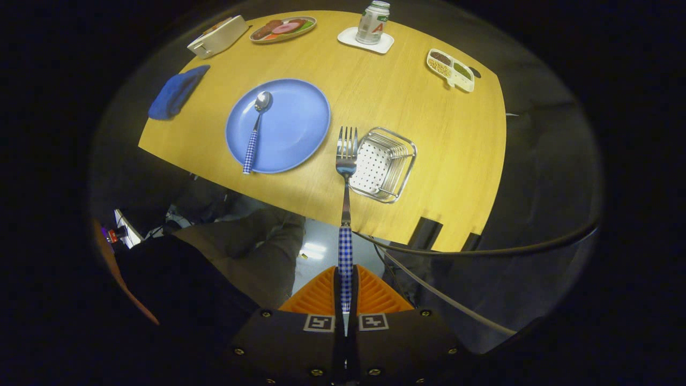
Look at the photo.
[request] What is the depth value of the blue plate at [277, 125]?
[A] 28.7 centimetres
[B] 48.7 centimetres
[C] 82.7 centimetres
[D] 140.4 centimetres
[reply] A
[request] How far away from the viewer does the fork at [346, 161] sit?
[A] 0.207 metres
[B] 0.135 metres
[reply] A
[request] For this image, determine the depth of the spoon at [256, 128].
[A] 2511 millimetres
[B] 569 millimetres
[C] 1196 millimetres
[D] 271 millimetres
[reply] D
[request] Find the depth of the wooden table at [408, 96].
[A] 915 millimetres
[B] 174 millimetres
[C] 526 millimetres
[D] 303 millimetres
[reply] D
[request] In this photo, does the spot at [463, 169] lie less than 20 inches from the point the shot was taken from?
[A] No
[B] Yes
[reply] B
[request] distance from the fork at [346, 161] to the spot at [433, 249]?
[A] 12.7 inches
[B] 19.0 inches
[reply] A
